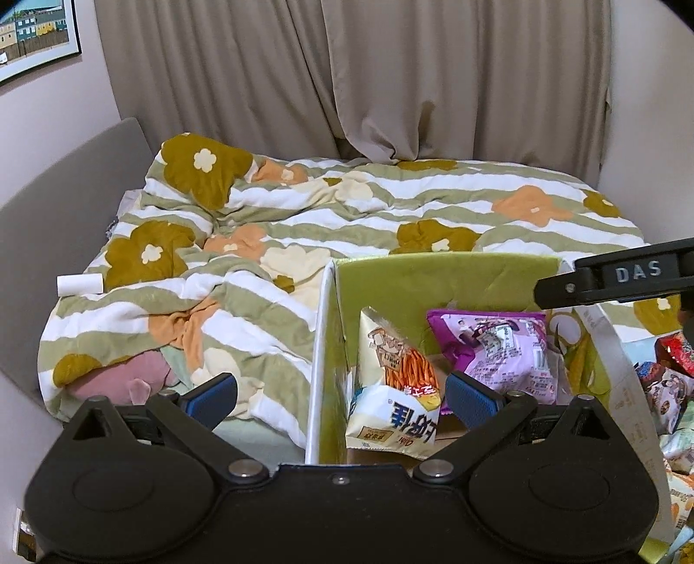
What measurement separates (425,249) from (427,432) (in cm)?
62.1

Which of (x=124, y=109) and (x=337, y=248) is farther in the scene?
(x=124, y=109)

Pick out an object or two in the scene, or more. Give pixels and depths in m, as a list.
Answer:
- curtains (390,78): 0.969 m
- orange-and-white snack bag (392,382): 0.239 m

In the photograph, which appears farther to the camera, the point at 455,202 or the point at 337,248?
the point at 455,202

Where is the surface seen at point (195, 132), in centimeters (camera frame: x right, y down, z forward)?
(-63.1, -73.3, 116.2)

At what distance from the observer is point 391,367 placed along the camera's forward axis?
248 mm

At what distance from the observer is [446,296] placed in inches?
12.13

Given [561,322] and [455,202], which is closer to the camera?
[561,322]

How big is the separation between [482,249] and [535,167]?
0.835 meters

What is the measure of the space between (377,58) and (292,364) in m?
1.071

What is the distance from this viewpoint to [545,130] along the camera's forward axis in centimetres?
104.4

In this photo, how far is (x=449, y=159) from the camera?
1.181m

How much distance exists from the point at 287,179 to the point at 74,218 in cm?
74.2

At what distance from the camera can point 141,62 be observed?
0.871 m

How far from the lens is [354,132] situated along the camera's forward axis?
108.4 centimetres

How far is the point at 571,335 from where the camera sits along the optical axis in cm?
26.5

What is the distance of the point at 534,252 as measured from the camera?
72.4 centimetres

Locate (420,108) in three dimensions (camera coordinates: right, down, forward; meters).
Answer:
(0.293, -0.714, 1.013)
